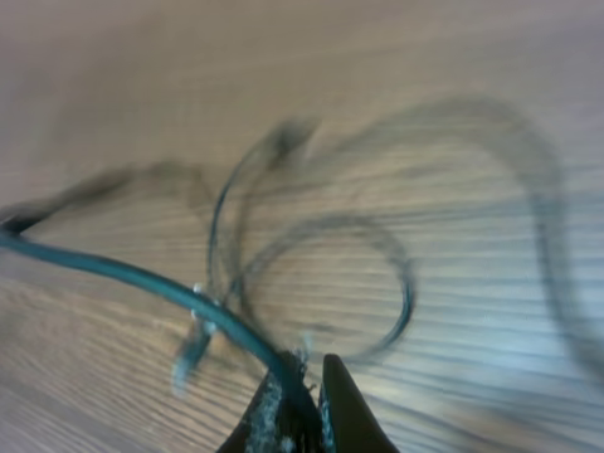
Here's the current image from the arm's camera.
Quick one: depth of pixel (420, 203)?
22.7 centimetres.
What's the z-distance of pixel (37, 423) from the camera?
30.0 centimetres.
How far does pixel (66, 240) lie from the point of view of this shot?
37.4 centimetres.
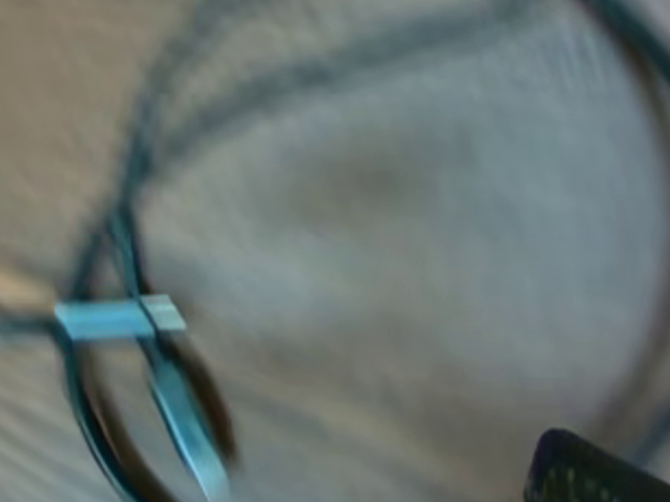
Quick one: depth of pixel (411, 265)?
17.1 centimetres.
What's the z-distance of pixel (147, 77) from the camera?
17.2 centimetres.
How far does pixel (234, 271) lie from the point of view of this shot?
17.3 centimetres.
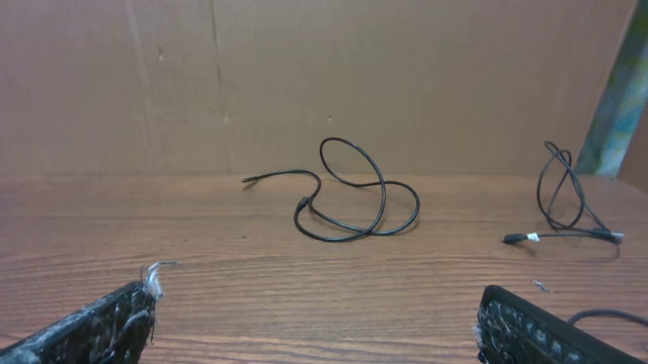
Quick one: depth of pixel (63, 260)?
40.4 centimetres.
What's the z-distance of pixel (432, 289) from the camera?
35.1 centimetres.
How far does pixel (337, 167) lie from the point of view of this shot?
63.4 centimetres.
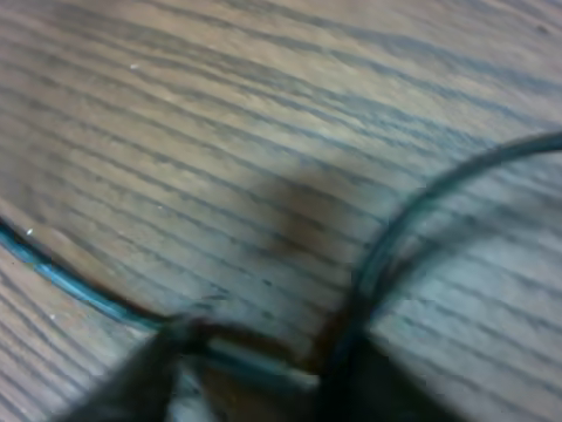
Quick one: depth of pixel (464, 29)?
10.7 centimetres.
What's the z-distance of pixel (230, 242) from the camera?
10.6 centimetres.
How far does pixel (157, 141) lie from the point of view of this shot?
11.1 centimetres.
